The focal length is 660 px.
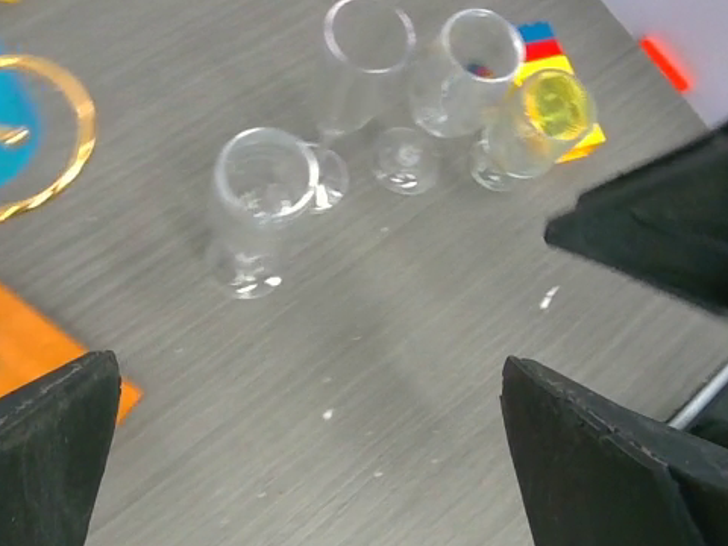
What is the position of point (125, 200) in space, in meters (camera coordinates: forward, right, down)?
(0.541, -0.202, -0.061)

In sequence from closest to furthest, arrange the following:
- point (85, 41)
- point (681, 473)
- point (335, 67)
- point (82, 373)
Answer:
point (681, 473)
point (82, 373)
point (335, 67)
point (85, 41)

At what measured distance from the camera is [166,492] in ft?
1.594

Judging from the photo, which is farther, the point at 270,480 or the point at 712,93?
the point at 712,93

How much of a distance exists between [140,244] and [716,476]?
510mm

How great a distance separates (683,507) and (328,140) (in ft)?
1.813

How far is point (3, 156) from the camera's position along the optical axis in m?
0.334

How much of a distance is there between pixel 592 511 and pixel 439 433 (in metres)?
0.463

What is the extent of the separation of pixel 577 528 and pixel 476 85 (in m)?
0.381

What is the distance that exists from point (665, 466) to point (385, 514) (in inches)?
18.52

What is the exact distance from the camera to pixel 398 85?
1.364 ft

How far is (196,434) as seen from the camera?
503 mm

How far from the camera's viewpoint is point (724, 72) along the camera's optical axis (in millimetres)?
711

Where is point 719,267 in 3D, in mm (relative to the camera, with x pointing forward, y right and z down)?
(249, 130, -2)

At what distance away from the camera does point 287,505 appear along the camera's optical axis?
50.6 centimetres

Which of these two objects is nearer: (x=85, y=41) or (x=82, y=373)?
(x=82, y=373)

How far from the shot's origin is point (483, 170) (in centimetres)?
63.5

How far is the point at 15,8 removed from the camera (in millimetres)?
567

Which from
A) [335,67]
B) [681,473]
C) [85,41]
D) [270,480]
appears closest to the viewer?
[681,473]

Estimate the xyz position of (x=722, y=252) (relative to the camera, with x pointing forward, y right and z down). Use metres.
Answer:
(0.244, 0.129, -0.007)

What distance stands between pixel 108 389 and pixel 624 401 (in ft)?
1.832

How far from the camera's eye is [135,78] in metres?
0.576

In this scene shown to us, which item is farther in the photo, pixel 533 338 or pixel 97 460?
pixel 533 338
